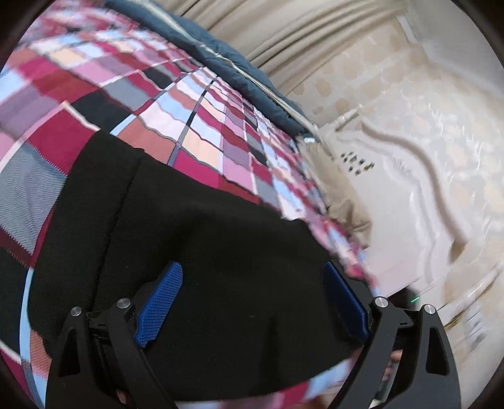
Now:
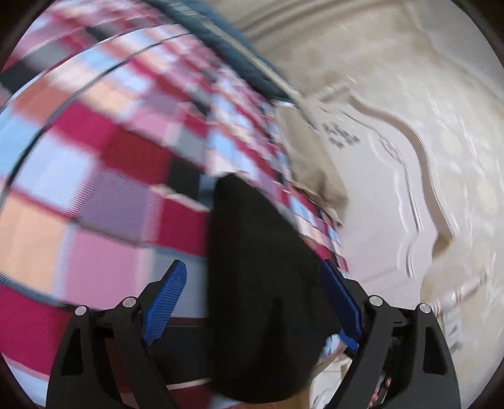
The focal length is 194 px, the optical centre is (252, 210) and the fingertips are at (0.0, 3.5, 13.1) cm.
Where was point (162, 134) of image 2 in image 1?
[250, 185]
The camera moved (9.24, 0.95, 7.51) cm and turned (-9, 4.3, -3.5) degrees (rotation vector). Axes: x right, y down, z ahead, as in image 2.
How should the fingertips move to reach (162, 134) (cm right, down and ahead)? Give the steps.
Same point in image 1: (250, 185)
Lens distortion: too large to triangulate
Depth by eye ≈ 21.5 cm
Right of the camera ≈ -11.4 cm
Down from the camera ≈ -9.7 cm
From the fingertips = (right, down, depth) − fingertips = (-11.4, -9.7, 21.5) − (0.0, 3.5, 13.1) = (-11.4, -13.2, 8.4) cm
Is that point where the fingertips would close? no
